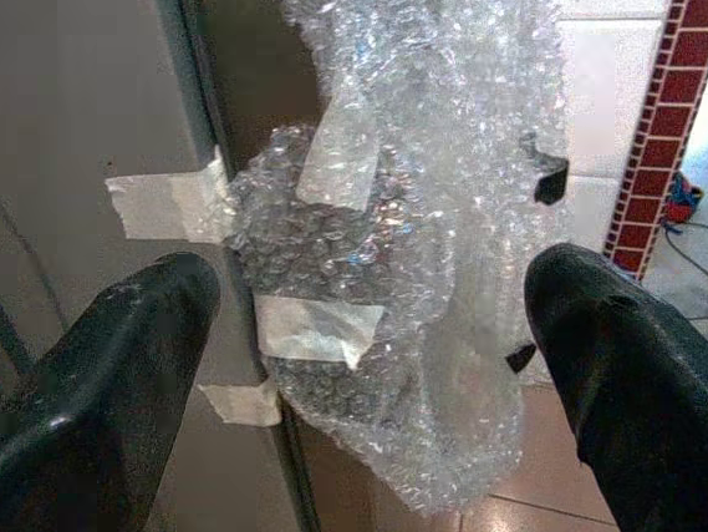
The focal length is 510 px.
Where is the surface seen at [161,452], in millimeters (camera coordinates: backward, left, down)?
(-77, 30, 29)

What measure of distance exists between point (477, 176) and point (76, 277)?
0.243 meters

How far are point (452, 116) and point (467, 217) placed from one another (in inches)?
2.00

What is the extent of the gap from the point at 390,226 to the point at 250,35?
9.4cm

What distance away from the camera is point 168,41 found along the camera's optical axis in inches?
7.79

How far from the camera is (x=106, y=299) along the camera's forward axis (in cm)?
7.2

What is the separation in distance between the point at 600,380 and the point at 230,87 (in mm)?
178

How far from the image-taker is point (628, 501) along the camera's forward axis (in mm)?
70

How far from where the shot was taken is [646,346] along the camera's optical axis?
0.067 m

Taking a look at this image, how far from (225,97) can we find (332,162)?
0.054 meters

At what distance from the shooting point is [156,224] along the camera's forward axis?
254mm

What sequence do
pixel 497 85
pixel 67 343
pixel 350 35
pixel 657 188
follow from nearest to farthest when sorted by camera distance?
pixel 67 343, pixel 350 35, pixel 497 85, pixel 657 188

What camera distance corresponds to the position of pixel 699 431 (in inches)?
2.27

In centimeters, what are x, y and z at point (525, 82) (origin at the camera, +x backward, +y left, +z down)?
(-22.8, -7.7, -8.3)

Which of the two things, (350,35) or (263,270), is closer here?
(350,35)

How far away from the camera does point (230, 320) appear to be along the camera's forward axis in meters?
0.275

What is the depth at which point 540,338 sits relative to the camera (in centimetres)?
9.5

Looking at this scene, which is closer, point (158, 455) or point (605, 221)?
point (158, 455)

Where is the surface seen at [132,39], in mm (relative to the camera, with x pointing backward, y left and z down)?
(-203, 91, -93)

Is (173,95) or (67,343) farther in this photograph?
(173,95)

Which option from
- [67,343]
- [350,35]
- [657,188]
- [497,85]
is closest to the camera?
[67,343]

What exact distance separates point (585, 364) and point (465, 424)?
1.021ft

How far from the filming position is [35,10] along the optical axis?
20.9cm
